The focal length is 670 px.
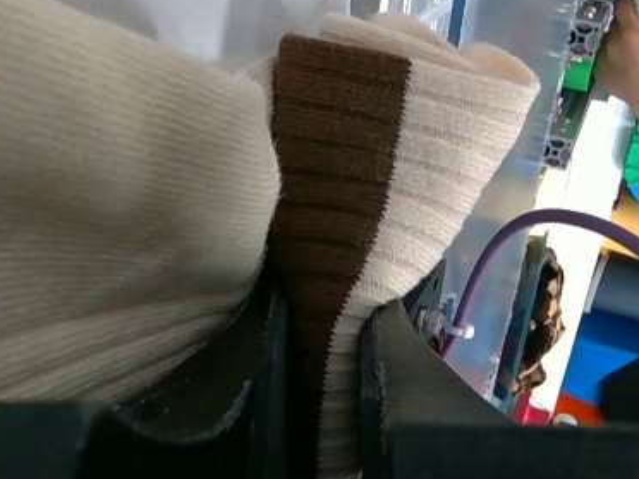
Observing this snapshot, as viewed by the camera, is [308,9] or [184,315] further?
[308,9]

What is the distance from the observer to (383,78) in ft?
0.389

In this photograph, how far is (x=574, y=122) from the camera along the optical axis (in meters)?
0.718

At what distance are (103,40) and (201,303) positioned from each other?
46mm

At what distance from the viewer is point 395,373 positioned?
0.300ft

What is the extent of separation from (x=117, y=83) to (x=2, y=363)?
3.5 centimetres

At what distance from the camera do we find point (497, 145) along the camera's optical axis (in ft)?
0.419

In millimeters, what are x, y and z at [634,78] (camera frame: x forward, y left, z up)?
(822, -402, 206)

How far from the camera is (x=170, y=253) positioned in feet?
0.314

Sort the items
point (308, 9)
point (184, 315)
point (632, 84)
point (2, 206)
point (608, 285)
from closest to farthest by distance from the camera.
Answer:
point (2, 206), point (184, 315), point (308, 9), point (632, 84), point (608, 285)

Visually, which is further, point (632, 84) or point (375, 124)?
point (632, 84)

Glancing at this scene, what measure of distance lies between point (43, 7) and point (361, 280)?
7.0cm

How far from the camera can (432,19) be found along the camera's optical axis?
21.5 centimetres

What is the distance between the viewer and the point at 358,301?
4.76 inches

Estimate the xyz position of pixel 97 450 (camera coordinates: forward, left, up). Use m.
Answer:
(0.040, 0.013, -0.012)

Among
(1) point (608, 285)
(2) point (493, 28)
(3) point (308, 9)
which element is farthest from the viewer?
(1) point (608, 285)

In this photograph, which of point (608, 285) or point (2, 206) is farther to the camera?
point (608, 285)

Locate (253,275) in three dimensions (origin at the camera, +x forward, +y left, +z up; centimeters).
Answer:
(11.7, 1.1, -0.6)

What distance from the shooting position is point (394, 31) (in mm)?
130

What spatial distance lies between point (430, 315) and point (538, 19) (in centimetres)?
23.3

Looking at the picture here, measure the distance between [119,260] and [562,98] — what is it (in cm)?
72.3

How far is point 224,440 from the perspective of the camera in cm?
6.3
